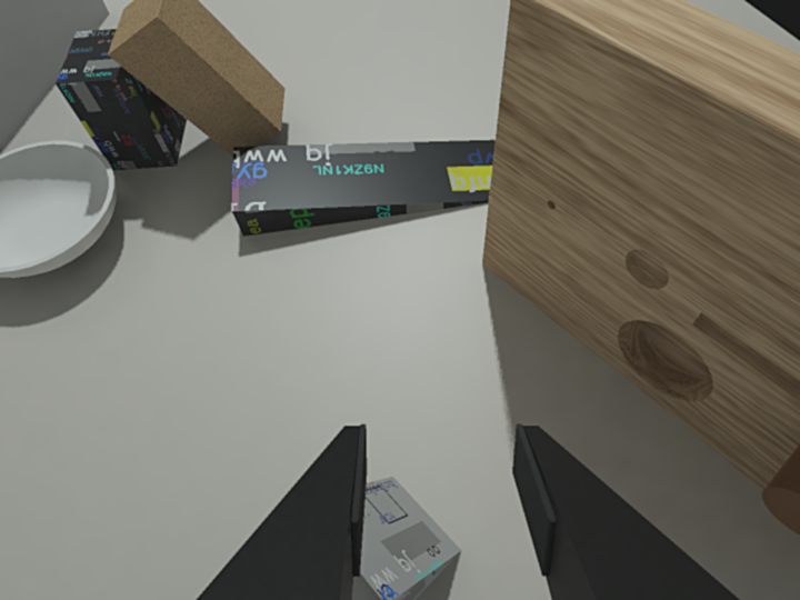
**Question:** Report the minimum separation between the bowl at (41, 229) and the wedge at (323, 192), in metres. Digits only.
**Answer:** 0.067

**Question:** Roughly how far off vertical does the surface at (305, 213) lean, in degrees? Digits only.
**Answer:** 2

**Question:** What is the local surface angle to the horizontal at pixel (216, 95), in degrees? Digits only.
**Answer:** 90

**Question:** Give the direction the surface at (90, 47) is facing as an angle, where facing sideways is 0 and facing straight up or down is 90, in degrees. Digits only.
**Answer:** 90

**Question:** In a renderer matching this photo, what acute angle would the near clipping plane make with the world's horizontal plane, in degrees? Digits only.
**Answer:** 32

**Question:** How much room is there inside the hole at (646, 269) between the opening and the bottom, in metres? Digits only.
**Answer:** 0.005

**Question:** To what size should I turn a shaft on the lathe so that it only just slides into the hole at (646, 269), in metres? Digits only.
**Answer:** 0.019

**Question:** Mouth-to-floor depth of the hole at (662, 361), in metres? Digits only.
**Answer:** 0.017

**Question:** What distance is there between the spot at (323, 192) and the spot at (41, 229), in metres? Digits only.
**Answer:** 0.174

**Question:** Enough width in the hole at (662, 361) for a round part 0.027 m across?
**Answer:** yep

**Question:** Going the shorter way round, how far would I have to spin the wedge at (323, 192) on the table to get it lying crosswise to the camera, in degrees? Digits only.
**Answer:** 7

